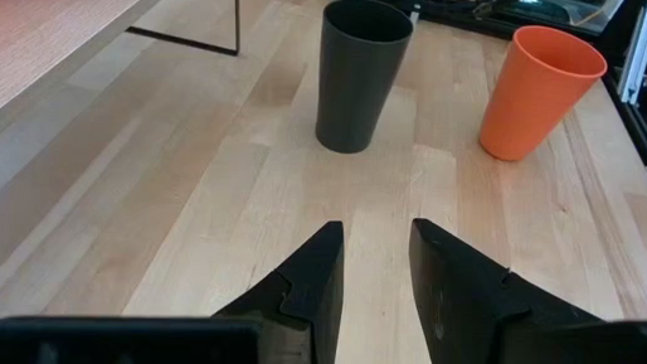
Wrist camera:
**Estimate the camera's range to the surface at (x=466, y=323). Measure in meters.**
0.069 meters

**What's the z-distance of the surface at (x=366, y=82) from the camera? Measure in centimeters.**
34.7 centimeters

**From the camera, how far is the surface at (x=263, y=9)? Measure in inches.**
23.4 inches

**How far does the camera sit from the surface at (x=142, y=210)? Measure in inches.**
13.3 inches

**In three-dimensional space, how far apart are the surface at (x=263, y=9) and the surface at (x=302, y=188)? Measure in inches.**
13.6 inches

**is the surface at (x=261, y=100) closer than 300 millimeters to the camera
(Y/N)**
N

